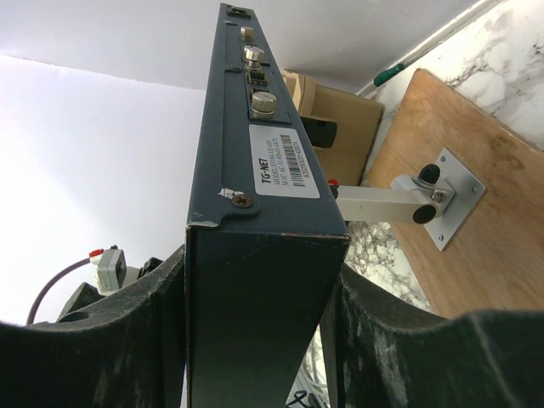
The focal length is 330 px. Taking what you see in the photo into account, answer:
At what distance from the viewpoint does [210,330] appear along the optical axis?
103 mm

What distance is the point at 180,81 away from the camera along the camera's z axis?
914 mm

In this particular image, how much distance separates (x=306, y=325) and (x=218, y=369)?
0.038m

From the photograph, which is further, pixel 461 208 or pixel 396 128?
pixel 396 128

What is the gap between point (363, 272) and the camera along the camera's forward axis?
0.658 m

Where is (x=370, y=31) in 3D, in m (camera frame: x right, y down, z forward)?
(0.163, -0.299, 0.563)

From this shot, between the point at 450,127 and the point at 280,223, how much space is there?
438mm

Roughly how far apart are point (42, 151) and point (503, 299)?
1065mm

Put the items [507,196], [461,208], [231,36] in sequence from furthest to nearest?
[461,208] > [507,196] > [231,36]

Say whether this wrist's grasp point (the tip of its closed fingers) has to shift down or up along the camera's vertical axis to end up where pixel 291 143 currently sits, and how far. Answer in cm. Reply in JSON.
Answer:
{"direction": "up", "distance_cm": 4.4}

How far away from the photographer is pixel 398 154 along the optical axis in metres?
0.566

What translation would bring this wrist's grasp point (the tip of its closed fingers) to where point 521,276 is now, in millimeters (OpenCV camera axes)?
(241, 47, 164)

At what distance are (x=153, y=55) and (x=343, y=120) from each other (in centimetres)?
48.0

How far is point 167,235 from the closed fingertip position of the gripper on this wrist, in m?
0.864

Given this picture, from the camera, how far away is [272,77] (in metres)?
0.183

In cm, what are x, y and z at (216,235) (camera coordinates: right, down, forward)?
(-1.4, 0.7, 8.2)

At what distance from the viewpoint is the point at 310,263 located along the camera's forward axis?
0.300 ft

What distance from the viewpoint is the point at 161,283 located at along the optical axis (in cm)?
9.9

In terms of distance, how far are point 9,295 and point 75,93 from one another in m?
0.582

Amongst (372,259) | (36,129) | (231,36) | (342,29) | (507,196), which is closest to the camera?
(231,36)

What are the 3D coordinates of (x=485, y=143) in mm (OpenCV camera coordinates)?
(243, -73, 380)

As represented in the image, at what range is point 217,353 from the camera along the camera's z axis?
112 mm

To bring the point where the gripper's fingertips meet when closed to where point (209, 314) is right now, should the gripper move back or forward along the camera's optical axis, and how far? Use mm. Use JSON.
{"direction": "back", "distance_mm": 51}

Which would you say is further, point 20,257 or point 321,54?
point 20,257

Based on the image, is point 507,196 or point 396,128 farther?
point 396,128

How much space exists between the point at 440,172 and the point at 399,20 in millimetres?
266

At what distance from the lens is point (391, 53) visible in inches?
24.36
